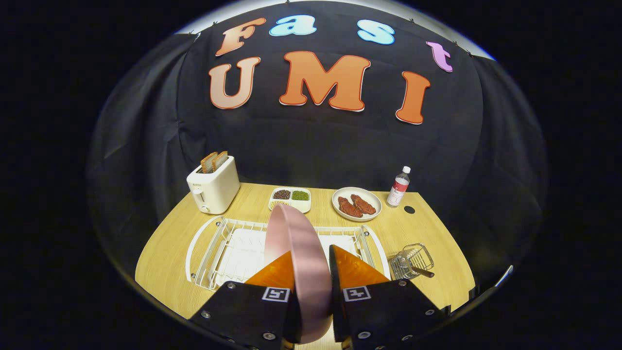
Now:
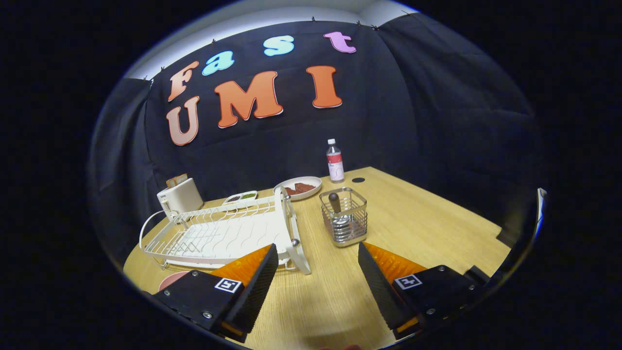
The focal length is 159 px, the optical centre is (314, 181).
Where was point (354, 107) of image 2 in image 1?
[430, 131]
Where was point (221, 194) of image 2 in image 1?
[260, 176]
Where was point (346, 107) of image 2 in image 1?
[423, 128]
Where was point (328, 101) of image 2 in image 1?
[411, 115]
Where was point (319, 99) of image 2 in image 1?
[403, 111]
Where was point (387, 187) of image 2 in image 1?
[430, 228]
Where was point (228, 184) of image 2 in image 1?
[272, 169]
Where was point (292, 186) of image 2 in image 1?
[349, 198]
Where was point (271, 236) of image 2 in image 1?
hidden
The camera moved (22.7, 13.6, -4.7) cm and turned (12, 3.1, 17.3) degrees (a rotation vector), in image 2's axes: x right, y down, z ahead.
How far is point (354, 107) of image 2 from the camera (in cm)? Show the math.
Same point in image 1: (430, 131)
Lens distortion: too large to triangulate
Estimated depth ≈ 70.6 cm
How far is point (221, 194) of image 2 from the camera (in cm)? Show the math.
Same point in image 1: (260, 176)
Lens distortion: too large to triangulate
Estimated depth ≈ 77.6 cm
